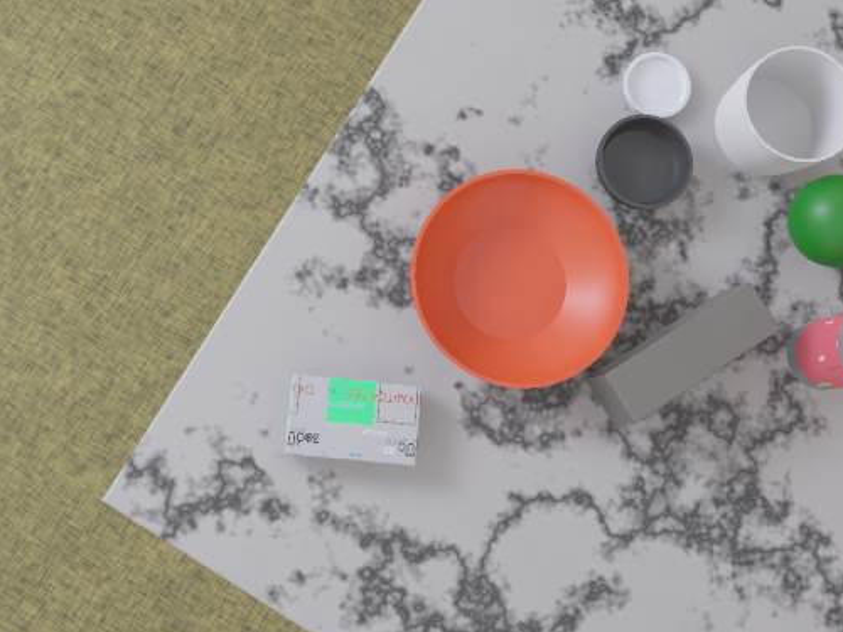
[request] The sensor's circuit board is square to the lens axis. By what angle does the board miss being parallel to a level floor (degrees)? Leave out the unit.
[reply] 10
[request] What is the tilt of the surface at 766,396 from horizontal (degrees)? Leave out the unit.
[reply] 0
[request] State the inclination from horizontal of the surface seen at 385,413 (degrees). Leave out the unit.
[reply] 0
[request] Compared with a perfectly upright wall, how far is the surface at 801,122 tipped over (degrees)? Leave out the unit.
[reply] 89
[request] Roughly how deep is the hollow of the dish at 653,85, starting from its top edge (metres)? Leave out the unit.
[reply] 0.006
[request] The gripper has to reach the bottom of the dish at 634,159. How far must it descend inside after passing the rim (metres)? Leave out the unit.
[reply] 0.018
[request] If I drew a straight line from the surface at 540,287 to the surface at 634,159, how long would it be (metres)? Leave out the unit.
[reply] 0.121
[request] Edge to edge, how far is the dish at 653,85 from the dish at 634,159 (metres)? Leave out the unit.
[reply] 0.007
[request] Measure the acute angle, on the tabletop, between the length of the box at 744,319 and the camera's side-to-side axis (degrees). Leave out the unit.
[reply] 32
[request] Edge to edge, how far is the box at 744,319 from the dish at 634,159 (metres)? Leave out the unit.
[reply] 0.074
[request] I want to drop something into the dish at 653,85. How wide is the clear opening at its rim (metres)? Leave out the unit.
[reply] 0.045
